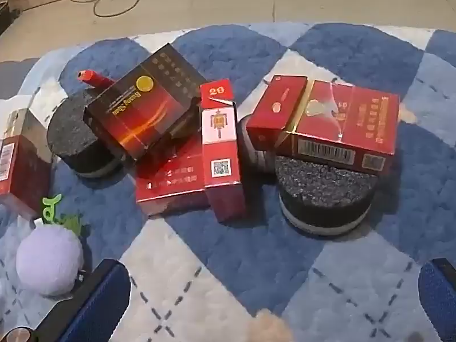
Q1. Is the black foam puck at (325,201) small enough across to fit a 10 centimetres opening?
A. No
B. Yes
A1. B

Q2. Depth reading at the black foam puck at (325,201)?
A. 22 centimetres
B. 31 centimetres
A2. A

